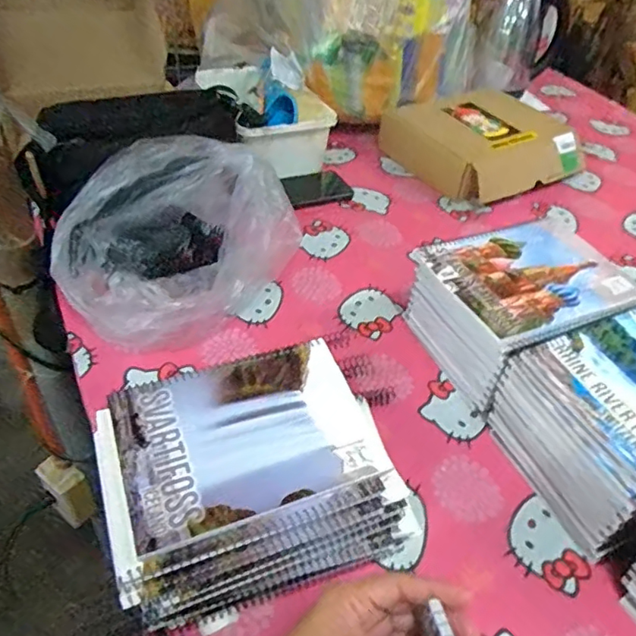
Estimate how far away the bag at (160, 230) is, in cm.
65.2
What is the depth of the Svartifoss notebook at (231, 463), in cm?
45.2
